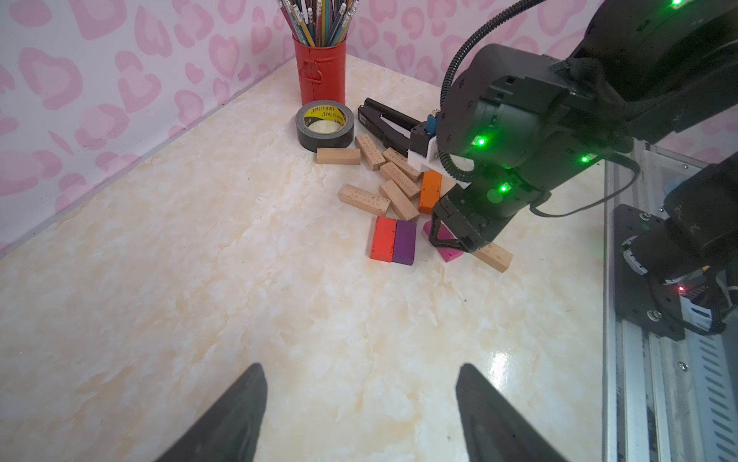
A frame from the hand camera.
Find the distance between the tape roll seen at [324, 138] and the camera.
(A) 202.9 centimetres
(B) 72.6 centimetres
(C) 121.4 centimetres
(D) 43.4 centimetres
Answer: (D)
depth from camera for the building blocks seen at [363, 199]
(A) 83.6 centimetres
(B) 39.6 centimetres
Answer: (B)
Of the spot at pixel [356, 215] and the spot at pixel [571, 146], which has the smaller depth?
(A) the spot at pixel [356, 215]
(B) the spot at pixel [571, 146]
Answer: (B)
